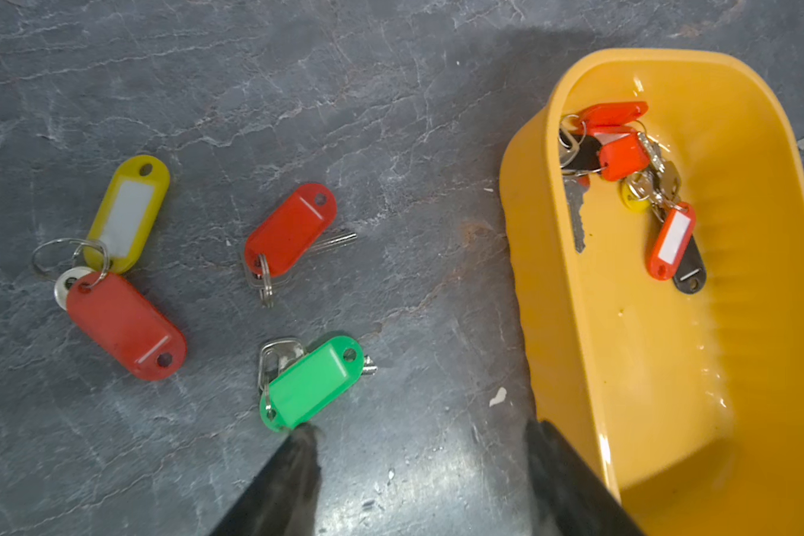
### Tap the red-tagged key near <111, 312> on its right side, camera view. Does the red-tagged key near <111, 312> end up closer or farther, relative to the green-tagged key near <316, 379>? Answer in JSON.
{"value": "farther"}

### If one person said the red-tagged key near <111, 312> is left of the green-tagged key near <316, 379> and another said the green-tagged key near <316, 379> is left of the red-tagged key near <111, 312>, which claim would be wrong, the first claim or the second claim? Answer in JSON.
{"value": "the second claim"}

